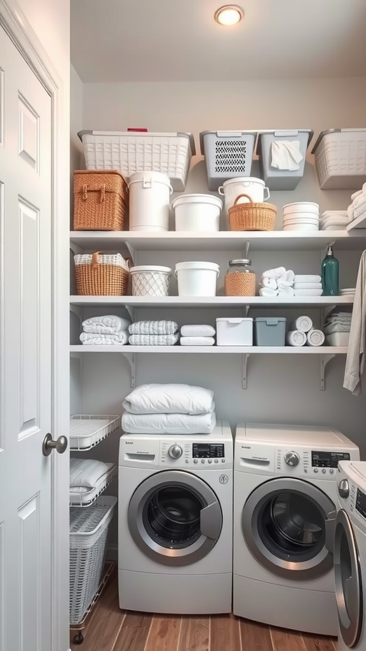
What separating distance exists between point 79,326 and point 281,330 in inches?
46.4

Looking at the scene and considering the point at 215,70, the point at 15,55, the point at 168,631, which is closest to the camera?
the point at 15,55

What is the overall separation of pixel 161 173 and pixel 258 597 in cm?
211

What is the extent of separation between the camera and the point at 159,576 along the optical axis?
2.18m

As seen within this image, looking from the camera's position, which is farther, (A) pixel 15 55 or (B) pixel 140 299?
(B) pixel 140 299

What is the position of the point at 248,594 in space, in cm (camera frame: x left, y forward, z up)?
(-31, 213, -127)

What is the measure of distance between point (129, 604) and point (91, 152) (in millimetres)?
2294

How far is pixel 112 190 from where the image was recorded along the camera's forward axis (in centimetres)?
229

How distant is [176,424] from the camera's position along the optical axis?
2252 millimetres

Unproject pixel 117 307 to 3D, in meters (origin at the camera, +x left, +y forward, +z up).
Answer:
(0.39, 2.69, 0.11)

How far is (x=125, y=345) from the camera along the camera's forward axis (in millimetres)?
2355

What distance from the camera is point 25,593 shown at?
1.33 metres

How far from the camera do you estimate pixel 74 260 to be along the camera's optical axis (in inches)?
93.0

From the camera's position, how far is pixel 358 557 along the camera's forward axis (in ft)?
4.76

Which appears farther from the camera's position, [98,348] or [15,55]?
[98,348]

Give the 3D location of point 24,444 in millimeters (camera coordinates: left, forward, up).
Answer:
(462, 1323, -347)

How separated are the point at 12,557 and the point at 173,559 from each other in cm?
111

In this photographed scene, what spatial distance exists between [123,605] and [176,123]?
262 centimetres

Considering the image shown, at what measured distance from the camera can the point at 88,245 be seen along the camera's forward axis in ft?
8.50

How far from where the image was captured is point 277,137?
7.82ft

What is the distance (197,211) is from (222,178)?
11.4 inches

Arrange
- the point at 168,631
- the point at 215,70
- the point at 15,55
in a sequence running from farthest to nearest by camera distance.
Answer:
the point at 215,70 > the point at 168,631 > the point at 15,55

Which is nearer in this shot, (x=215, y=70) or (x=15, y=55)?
(x=15, y=55)
